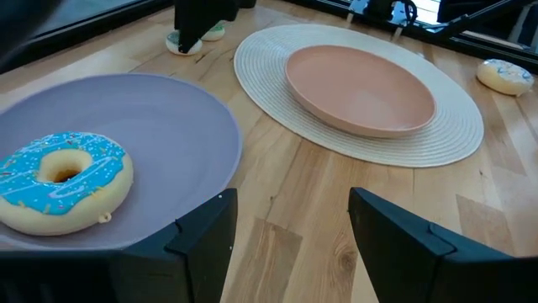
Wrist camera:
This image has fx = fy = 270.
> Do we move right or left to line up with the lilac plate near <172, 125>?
Easy: left.
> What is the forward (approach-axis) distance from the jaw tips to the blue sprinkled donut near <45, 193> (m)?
0.051 m.
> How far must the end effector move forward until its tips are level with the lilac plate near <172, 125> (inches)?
Close to 6.7 in.
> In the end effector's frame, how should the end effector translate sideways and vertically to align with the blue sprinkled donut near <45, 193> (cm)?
It's 14.9 cm left and 2.3 cm down in the gripper's frame.
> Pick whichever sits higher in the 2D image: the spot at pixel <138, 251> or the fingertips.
The fingertips are higher in the 2D image.
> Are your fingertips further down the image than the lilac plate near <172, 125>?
Yes.
